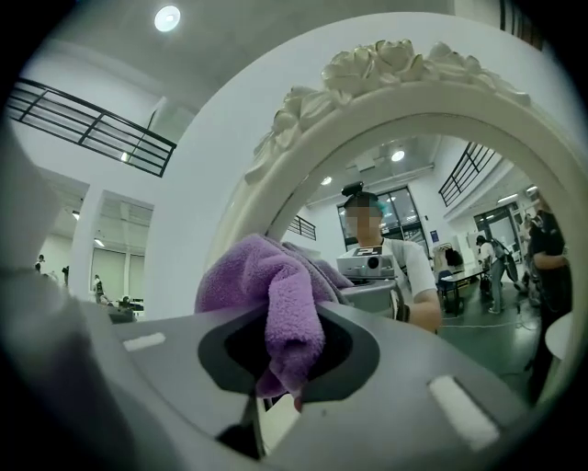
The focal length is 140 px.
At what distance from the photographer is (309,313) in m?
0.072

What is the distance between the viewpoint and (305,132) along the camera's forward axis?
104 millimetres

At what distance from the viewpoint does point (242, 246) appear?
0.370 ft

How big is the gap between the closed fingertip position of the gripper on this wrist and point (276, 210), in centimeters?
7.8

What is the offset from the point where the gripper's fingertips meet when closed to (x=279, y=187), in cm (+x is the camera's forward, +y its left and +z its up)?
(1.6, 0.5, 9.3)

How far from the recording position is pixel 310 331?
63 mm

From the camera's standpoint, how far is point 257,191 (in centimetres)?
12.2

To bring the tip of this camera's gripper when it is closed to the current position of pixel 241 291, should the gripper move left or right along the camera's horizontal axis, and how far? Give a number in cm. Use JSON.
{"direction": "left", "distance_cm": 3.6}

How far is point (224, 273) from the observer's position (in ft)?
0.357

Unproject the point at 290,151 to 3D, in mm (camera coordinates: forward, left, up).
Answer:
(111, 2, 69)

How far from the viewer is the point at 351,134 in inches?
4.14

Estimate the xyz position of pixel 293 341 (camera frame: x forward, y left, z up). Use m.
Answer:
(0.062, 0.000, -0.058)

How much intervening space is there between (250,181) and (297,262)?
0.282 ft

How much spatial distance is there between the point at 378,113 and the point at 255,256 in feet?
0.532

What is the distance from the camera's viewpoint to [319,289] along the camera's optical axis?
0.098 meters

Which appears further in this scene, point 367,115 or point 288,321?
point 367,115

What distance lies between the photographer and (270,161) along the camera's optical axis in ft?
0.383

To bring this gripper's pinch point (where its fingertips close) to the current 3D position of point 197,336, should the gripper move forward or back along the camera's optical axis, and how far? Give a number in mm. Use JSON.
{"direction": "back", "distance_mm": 63}

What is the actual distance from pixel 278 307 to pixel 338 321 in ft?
0.114

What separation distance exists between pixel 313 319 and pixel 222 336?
0.047 meters

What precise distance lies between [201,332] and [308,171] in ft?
0.451

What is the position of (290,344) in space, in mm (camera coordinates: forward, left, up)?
(62, 1, -60)

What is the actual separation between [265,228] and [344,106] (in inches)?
5.23

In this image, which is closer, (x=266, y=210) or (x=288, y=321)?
(x=288, y=321)

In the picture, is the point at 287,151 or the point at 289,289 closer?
the point at 289,289
